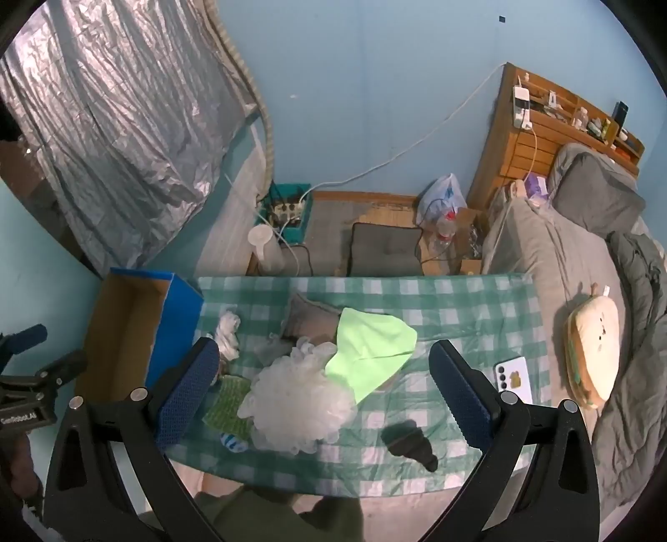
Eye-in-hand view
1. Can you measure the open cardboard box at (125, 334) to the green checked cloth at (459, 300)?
Around 72.8 centimeters
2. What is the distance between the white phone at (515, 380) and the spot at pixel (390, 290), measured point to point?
Around 29.7 centimeters
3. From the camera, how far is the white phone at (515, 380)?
Around 32.7 centimeters
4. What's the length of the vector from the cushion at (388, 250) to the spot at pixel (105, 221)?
Around 98.8 centimeters
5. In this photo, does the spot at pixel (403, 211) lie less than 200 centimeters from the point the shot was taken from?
Yes
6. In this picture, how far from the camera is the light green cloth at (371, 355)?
Around 35.6 centimeters
